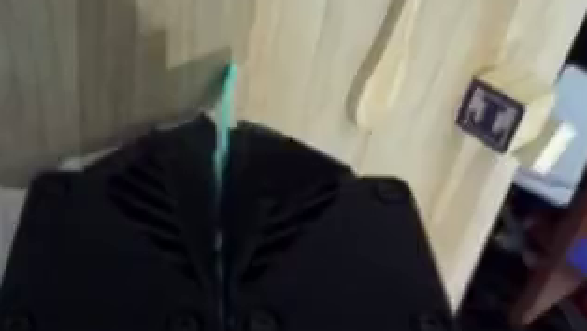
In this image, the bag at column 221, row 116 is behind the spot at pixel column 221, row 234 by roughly 0.038 meters.
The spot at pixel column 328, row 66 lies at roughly 0.246 meters from the camera.
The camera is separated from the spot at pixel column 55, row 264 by 0.140 meters.
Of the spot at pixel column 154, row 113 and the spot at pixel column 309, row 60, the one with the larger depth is the spot at pixel column 309, row 60.
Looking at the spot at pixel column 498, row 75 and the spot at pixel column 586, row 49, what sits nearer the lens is the spot at pixel column 498, row 75.
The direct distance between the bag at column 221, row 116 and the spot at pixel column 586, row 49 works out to 1.187 meters.
